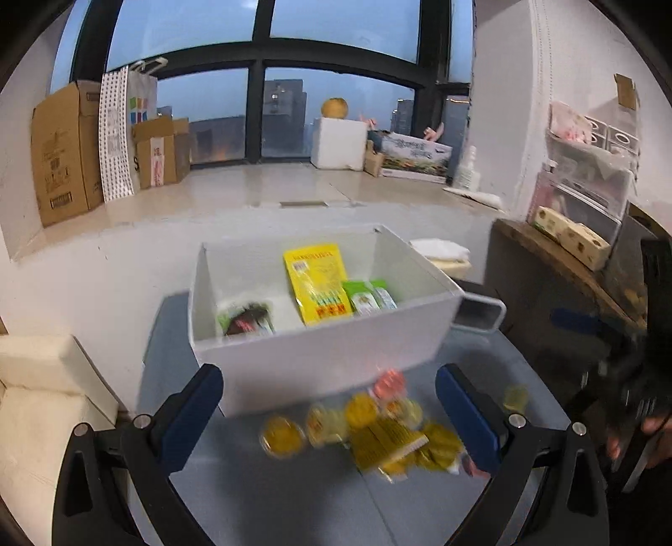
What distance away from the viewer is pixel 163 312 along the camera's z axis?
1.217 ft

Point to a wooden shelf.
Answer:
[559,261]

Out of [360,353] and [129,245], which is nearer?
[360,353]

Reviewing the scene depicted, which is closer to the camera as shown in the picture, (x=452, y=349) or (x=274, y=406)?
(x=274, y=406)

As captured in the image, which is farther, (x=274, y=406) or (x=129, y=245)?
(x=129, y=245)

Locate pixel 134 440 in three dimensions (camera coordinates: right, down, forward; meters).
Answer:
(-0.059, 0.044, 0.050)

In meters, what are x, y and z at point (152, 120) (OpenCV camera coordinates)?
(-0.493, -0.470, 0.464)

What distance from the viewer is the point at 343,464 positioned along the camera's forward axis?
0.216 meters

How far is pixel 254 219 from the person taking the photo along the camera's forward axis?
0.448 metres

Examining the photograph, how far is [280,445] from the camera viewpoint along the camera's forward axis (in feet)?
0.743

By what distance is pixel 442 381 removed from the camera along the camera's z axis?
100 mm

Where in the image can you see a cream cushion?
(38, 378)

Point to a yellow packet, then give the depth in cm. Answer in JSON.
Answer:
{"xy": [317, 284], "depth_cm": 38.1}

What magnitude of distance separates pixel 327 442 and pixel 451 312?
0.667ft

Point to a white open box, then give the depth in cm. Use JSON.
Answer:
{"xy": [319, 357], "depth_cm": 23.4}

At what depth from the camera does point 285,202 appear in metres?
0.461

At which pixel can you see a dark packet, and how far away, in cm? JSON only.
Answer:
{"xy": [248, 321], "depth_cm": 33.2}

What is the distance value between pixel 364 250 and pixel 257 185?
330 mm

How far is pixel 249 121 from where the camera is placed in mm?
764

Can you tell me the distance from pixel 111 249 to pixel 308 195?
431mm

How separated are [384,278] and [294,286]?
158 millimetres

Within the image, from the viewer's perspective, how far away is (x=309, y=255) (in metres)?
0.388
